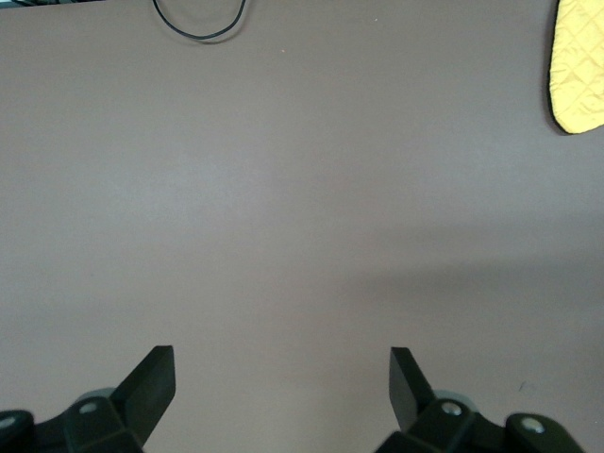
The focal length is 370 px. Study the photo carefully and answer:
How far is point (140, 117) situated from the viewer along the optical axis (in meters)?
0.594

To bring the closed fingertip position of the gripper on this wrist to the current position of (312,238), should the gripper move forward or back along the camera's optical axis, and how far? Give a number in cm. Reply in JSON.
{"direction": "forward", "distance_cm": 43.7}

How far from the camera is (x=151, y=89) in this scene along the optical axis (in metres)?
0.591

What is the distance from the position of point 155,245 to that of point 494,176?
0.569 metres

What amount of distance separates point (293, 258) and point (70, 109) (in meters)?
0.441

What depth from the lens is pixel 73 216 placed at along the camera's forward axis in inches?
23.93

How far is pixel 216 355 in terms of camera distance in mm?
619

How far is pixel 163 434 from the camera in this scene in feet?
2.071

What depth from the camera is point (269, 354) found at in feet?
2.024

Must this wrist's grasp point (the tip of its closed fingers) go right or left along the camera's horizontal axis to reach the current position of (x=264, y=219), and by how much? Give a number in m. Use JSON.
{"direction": "left", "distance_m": 0.056}

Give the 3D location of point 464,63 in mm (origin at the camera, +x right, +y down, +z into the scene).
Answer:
(255, -266, 579)

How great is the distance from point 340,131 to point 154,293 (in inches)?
16.13

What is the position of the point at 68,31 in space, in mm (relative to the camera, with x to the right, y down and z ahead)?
(-383, -322, 588)

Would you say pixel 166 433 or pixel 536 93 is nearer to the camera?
pixel 536 93

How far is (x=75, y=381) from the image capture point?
628mm

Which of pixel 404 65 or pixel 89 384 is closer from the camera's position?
pixel 404 65

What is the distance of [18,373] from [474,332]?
0.783 m

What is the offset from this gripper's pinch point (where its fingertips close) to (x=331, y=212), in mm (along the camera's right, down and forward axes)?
(54, -91, 433)

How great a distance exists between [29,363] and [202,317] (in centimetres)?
31.5

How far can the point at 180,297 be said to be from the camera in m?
0.613

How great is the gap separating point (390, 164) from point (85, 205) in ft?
1.668

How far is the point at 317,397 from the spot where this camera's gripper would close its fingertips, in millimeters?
509

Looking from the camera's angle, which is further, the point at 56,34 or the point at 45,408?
the point at 45,408

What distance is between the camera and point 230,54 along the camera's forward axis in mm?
585

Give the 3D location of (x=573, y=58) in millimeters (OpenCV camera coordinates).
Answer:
(415, -267, 562)
